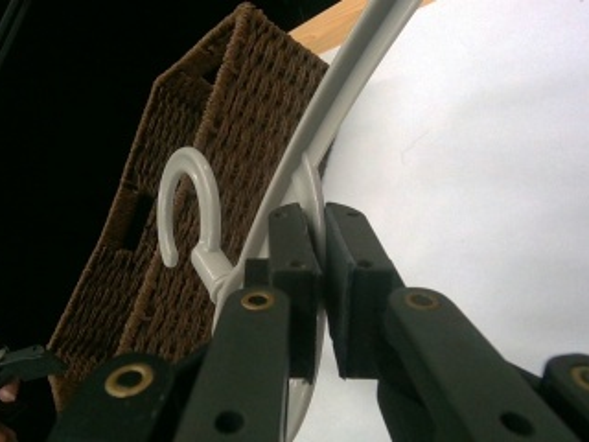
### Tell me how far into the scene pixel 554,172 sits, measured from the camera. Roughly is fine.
22 cm from the camera.

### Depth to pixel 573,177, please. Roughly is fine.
Around 21 cm.

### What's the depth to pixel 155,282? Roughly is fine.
Somewhere near 29 cm.

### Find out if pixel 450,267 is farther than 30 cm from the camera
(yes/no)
no

